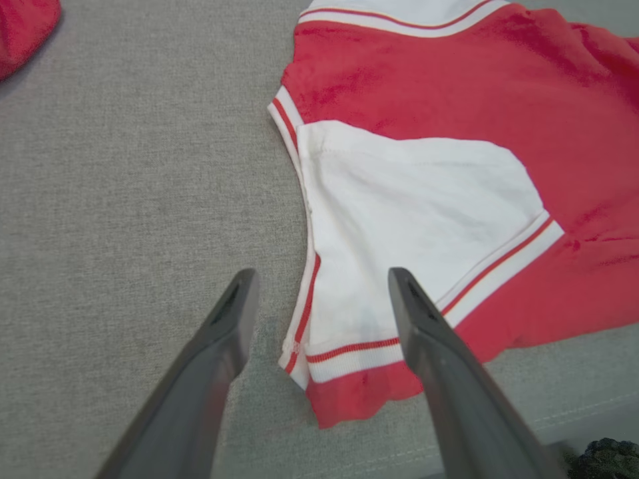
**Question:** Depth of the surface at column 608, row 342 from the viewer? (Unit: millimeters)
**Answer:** 177mm

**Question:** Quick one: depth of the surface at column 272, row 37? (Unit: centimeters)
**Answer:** 22.1cm

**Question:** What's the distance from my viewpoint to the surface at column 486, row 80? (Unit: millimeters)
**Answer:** 215mm

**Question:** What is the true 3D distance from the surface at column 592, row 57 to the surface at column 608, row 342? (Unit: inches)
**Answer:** 8.0in

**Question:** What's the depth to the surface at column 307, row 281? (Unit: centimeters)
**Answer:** 16.4cm

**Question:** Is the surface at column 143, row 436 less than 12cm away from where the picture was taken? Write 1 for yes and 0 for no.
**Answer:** 1

